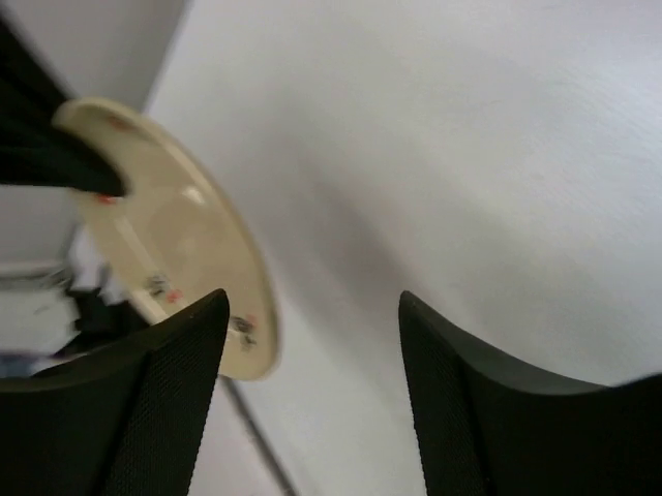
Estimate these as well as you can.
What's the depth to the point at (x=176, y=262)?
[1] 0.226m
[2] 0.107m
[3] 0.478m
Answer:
1
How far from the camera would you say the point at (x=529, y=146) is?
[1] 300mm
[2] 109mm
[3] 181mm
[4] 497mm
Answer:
1
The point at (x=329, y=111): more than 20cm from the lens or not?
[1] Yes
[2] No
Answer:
1
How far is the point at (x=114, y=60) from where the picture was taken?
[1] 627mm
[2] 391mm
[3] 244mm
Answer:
1
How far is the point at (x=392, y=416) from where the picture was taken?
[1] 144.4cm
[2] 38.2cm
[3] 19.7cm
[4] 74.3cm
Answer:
2
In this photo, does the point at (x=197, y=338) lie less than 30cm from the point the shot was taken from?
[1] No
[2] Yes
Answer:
2
